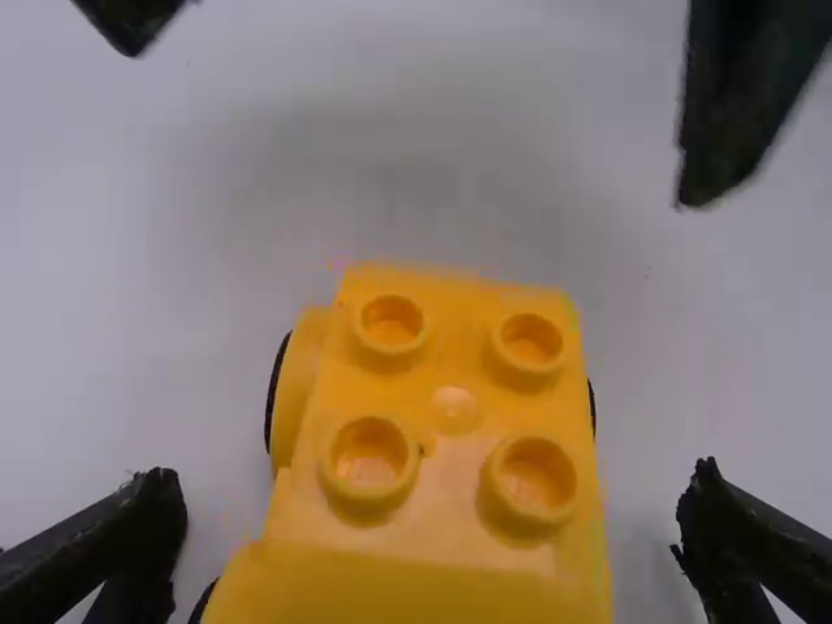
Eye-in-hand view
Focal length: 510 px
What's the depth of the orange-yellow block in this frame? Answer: 6.6 centimeters.
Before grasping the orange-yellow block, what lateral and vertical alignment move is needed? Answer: You'd go 0.1 centimeters right and 2.3 centimeters up.
